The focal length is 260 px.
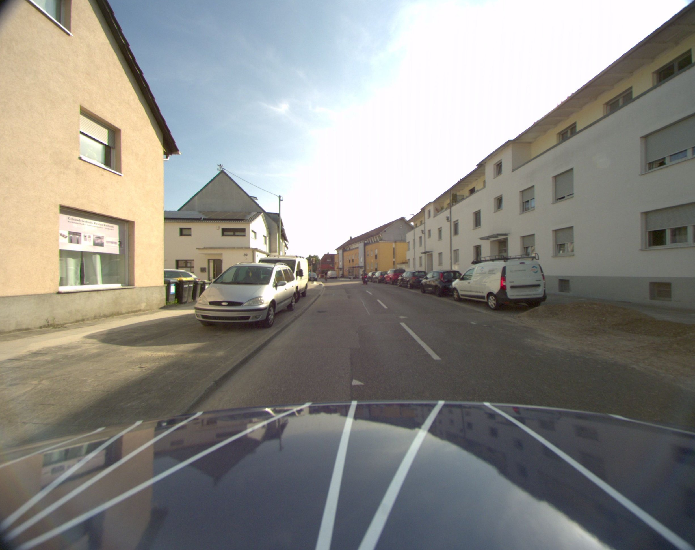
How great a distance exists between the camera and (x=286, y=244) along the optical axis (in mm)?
44195

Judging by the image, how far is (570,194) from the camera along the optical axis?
1196 cm

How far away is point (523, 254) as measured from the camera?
15185 millimetres

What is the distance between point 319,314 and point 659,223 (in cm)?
1238

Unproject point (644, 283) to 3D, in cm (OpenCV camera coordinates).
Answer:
(1069, 31, 893)

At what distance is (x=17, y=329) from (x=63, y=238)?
7.63ft

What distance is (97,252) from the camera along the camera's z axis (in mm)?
7569

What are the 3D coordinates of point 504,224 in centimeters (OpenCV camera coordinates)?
(1043, -335, 1672)

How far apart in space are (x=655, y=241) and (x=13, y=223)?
18139 millimetres

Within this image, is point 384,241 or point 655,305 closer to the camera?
point 655,305

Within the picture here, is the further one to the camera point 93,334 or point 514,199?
point 514,199

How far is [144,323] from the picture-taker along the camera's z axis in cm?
770

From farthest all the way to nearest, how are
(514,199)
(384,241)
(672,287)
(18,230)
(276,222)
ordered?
1. (384,241)
2. (276,222)
3. (514,199)
4. (672,287)
5. (18,230)

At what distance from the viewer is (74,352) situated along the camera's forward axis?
5003mm

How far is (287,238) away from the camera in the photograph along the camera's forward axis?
37.7 meters

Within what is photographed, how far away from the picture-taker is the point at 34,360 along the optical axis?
4545mm

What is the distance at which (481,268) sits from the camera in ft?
32.6

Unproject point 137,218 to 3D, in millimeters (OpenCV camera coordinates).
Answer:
(-6858, -1837, 8630)

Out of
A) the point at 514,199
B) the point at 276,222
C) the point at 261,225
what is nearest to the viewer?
the point at 514,199

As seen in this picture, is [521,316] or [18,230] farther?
[521,316]

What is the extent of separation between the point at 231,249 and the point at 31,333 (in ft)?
53.6

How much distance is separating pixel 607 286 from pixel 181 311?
17.0 meters

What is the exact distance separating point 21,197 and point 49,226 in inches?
29.0
